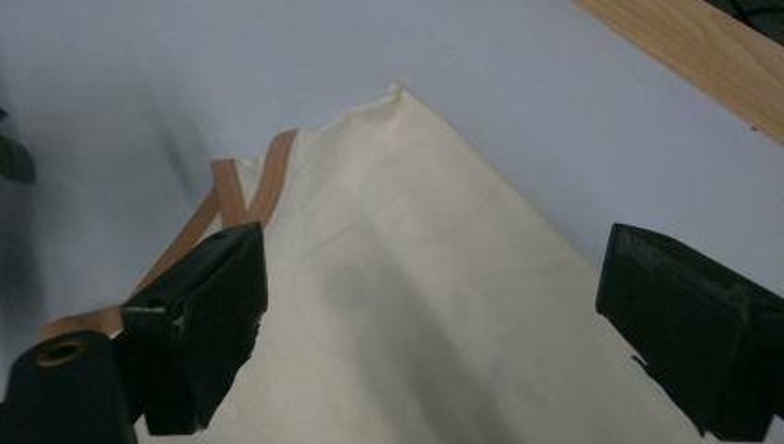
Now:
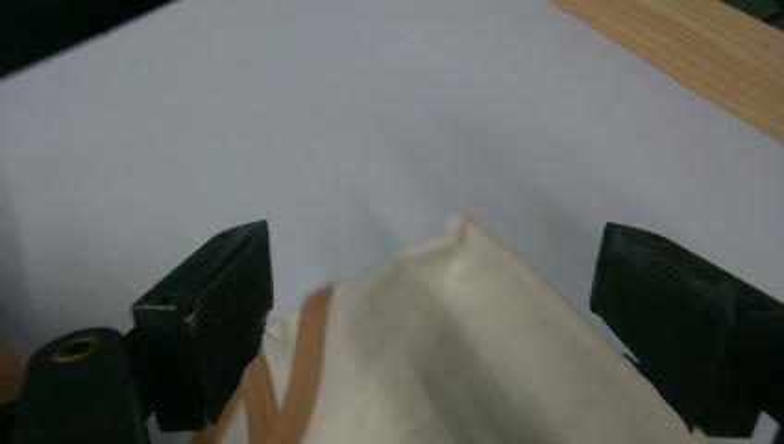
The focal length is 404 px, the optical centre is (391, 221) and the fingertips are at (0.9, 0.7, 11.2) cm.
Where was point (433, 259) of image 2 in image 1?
[376, 115]
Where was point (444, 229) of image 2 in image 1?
[384, 93]
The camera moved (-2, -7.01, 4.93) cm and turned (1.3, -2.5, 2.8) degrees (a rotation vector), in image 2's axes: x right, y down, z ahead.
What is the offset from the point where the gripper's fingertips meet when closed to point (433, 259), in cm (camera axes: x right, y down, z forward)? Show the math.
In image 1: (376, 115)
Lens distortion: small
Corrected for the turn = (376, 115) rotated by (-1.3, 2.5, -2.8) degrees = (389, 125)
Disparity in y = 125 − 259 = -134 px
Pixels from centre = 125 − 221 = -96 px
Depth = (focal length × move down − pixels from centre × move ahead) / disparity = (404 × (-7.01) − (-96) × 4.93) / (-134) = (-2832.04 − (-473.28)) / (-134) = -2358.76 / (-134) = 17.6 cm
Right of the camera = (x − centre x) × depth / focal length = (433 − 391) × 17.6 / 404 = 1.8 cm
Down from the camera = (y − centre y) × depth / focal length = (259 − 221) × 17.6 / 404 = 1.7 cm
Offset = (right, down, depth) − fingertips = (1.8, 1.7, 17.6) − (0.9, 0.7, 11.2) = (0.9, 1.0, 6.4) cm
Would closing now pinch that exact spot? no
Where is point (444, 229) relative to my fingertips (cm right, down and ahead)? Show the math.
In image 1: (384, 93)
Lens distortion: small
Corrected for the turn = (384, 93) rotated by (-1.3, 2.5, -2.8) degrees = (396, 103)
Disparity in y = 103 − 229 = -126 px
Pixels from centre = 103 − 221 = -118 px
Depth = (focal length × move down − pixels from centre × move ahead) / disparity = (404 × (-7.01) − (-118) × 4.93) / (-126) = (-2832.04 − (-581.74)) / (-126) = -2250.3 / (-126) = 17.9 cm
Right of the camera = (x − centre x) × depth / focal length = (444 − 391) × 17.9 / 404 = 2.3 cm
Down from the camera = (y − centre y) × depth / focal length = (229 − 221) × 17.9 / 404 = 0.4 cm
Offset = (right, down, depth) − fingertips = (2.3, 0.4, 17.9) − (0.9, 0.7, 11.2) = (1.4, -0.3, 6.7) cm
Would closing now pinch that exact spot? no
